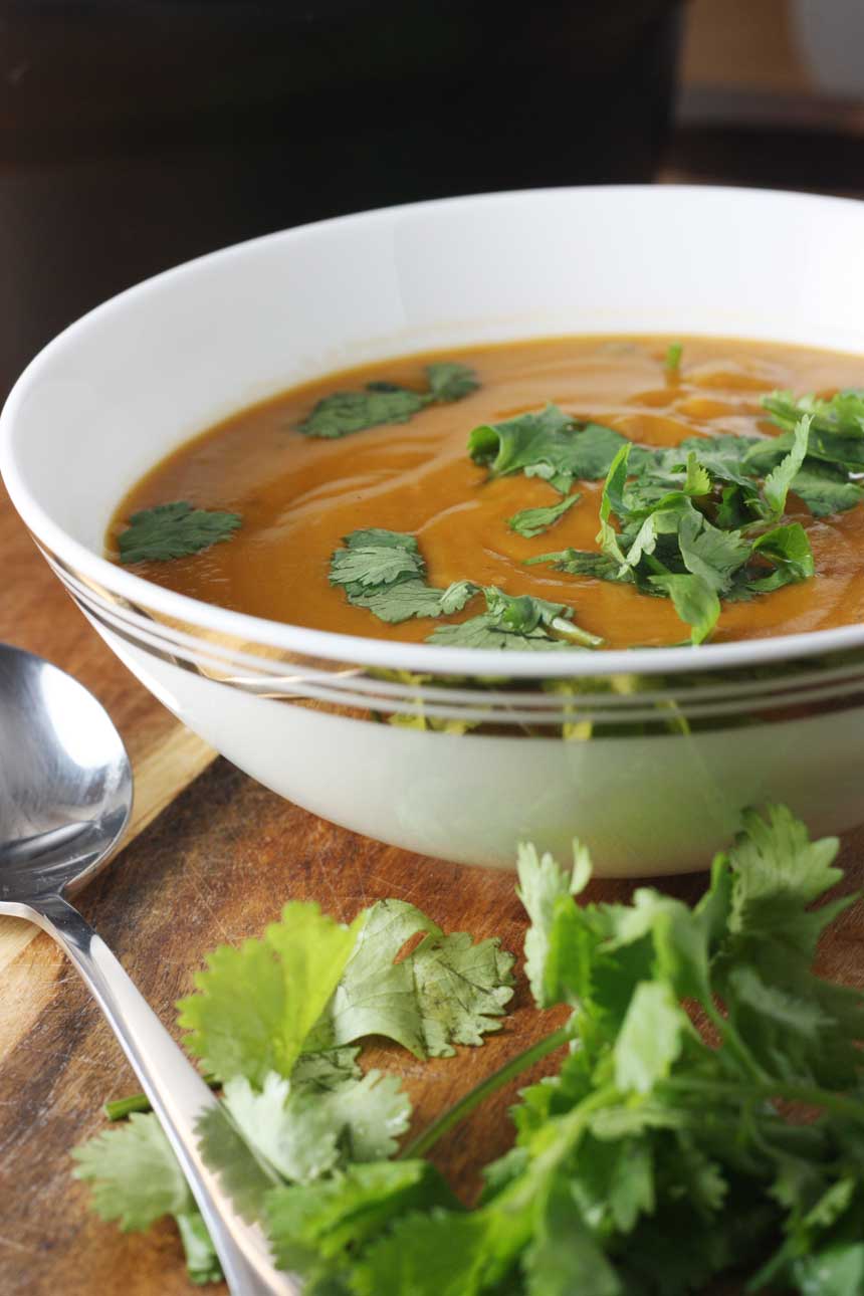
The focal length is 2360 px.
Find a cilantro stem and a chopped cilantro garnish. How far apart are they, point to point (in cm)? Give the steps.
Cilantro stem: pixel (483, 1093), depth ≈ 30.1 cm
Chopped cilantro garnish: pixel (697, 525), depth ≈ 34.9 cm
Difference across the image ≈ 8.2 cm
Depth difference = 34.9 - 30.1 = 4.8 cm
Straight-line distance = √(difference across the image² + depth difference²) = √(8.2² + 4.8²) = 9.5 cm
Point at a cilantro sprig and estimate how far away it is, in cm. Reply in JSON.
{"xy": [302, 1063], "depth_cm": 32.0}
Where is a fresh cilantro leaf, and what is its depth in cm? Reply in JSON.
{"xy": [419, 986], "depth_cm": 33.3}
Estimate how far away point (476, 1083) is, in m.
0.32
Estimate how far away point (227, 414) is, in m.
0.44
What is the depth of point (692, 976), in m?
0.29
